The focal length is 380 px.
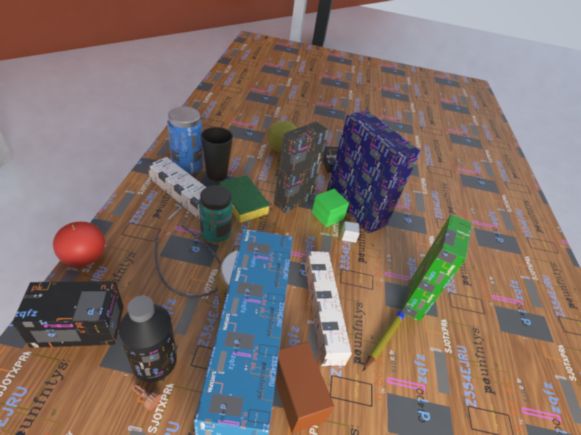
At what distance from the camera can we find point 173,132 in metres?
0.81

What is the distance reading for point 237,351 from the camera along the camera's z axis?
31.0cm

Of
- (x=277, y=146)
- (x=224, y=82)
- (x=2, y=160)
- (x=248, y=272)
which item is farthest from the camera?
(x=2, y=160)

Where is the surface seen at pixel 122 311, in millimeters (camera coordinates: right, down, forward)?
(-276, 154, 623)

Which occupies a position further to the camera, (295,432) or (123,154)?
(123,154)

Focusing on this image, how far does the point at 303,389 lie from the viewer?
0.52 m

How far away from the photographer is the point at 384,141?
72.0 cm

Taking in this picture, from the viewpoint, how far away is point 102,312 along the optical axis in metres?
0.54

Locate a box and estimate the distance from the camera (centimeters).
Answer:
(327, 310), 62.9 centimeters

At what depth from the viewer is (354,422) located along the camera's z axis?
21.75 inches

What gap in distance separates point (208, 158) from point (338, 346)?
0.49 m

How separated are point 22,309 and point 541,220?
3.597ft

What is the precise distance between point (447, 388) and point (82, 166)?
183.7 cm

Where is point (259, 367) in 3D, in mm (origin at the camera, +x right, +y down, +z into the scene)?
(-25, 120, 304)

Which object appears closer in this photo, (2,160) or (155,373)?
(155,373)

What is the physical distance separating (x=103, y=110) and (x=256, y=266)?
2.21m

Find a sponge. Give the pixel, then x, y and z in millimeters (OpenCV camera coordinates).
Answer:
(245, 199), at (-96, -40, 815)

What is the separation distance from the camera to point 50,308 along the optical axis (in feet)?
1.75

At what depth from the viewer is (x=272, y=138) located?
3.145ft

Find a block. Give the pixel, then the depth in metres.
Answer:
[350, 232], 0.787 metres
